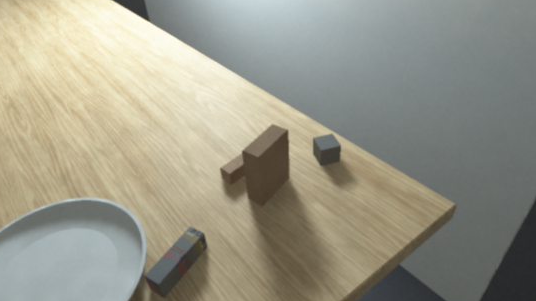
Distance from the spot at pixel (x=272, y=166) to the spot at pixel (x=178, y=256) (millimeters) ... 167
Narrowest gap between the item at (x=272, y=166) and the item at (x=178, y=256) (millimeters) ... 94
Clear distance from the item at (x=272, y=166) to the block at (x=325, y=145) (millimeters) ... 53
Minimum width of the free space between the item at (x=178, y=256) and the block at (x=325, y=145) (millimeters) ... 213
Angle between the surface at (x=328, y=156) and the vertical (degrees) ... 0
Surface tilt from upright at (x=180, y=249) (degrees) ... 89
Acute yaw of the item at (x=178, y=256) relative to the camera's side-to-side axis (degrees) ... 59
